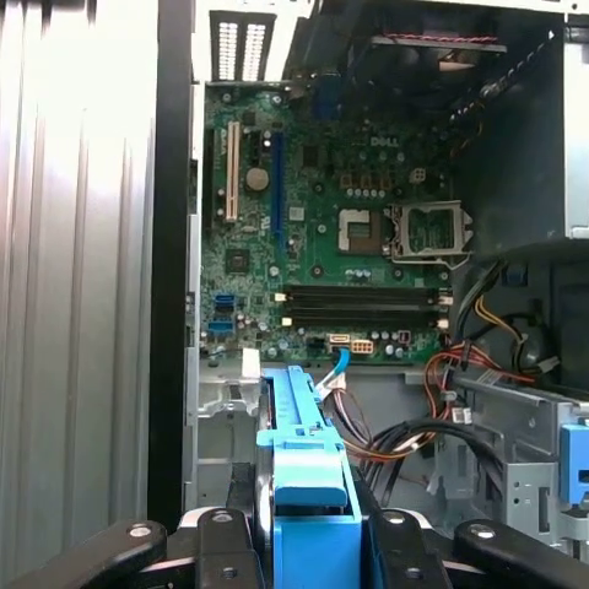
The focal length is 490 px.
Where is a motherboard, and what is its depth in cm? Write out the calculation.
Location: (336, 232)
Opposite edges: (330, 358), (340, 114)
Span in pixels = sqrt((340 - 330)^2 + (358 - 114)^2) = 244 px
True span: about 22.1 cm
Depth = focal length * true span / span in pixels = 490 * 22.1 / 244 = 44.4 cm
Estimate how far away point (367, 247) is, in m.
0.437
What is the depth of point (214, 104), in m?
0.430
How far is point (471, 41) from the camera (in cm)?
30.2
